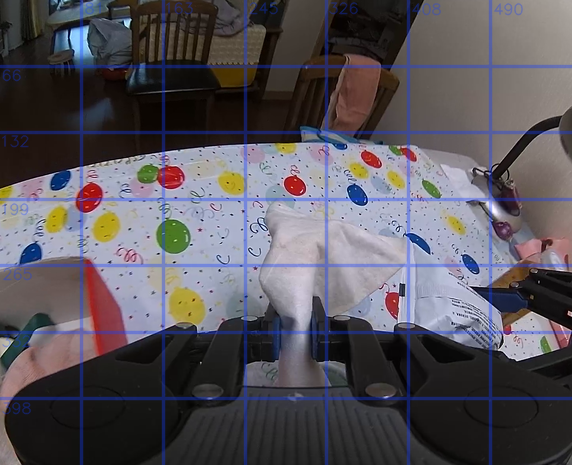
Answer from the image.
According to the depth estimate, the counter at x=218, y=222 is 0.370 m from the camera.
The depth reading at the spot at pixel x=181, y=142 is 1.450 m.
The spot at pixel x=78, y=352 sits 0.159 m from the camera.
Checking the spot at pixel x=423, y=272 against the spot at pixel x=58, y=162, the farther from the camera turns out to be the spot at pixel x=58, y=162.
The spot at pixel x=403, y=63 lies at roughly 0.916 m from the camera.
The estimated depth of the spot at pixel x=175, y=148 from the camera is 1.413 m.
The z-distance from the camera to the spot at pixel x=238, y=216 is 0.385 m.
